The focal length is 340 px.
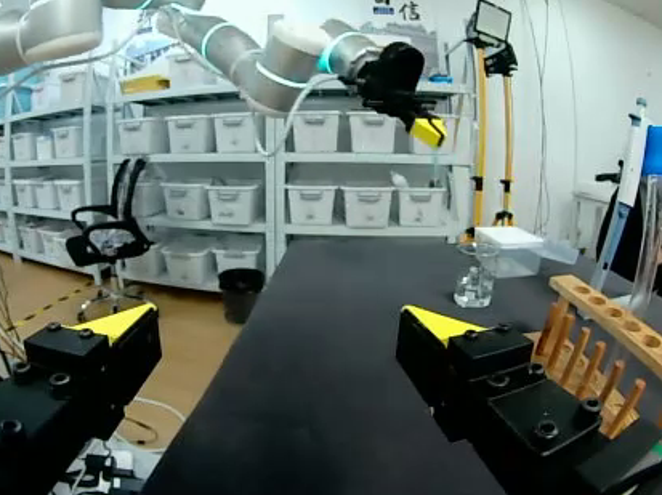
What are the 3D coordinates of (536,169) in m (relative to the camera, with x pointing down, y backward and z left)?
(-0.535, -2.285, -1.654)

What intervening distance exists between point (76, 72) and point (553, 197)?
3854 mm

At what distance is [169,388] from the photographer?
124.9 cm

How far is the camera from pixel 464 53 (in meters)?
2.064

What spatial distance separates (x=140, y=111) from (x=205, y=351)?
1934 millimetres

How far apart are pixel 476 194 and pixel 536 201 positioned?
1025mm

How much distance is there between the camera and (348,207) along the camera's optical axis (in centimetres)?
188.7

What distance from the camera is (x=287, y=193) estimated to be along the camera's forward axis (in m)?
1.970

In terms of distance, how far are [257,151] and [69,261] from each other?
5.943 feet

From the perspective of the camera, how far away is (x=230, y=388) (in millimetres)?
291

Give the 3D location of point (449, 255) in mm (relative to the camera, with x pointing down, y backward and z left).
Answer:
(24, -704, -257)

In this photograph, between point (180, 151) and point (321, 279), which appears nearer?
point (321, 279)

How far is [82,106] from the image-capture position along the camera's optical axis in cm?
178.0

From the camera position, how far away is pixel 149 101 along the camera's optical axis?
1.933m

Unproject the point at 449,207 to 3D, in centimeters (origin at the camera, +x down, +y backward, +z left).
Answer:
(-26.3, -234.6, -86.6)

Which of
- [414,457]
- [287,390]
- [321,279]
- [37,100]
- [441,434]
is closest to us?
[414,457]

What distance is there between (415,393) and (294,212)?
171.0 centimetres

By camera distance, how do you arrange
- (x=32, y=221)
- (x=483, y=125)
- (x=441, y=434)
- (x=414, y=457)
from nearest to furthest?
(x=414, y=457)
(x=441, y=434)
(x=483, y=125)
(x=32, y=221)

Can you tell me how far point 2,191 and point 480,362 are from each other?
3744mm

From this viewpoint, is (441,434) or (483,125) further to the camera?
(483,125)

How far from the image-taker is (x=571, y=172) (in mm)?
2296

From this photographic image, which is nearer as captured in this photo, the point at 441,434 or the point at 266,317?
the point at 441,434

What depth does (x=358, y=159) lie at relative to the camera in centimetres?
184.8
